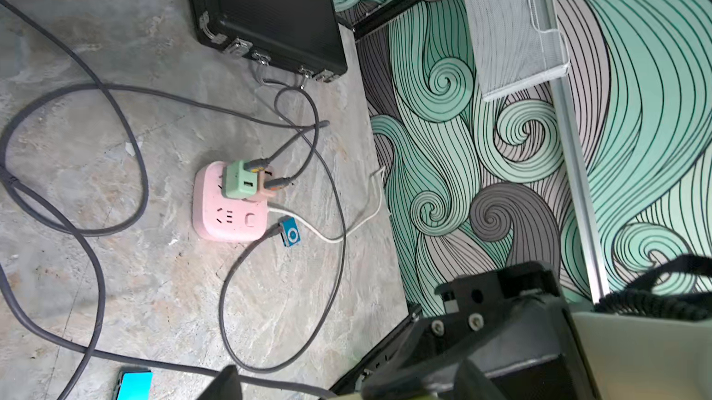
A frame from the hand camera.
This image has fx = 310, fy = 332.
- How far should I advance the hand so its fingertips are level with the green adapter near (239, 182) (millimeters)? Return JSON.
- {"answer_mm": 283}
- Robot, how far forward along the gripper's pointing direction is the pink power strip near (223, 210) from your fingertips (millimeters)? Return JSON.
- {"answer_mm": 290}
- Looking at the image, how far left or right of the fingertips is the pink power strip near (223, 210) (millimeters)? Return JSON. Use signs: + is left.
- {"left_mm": 162}
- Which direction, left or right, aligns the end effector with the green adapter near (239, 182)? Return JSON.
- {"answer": "left"}
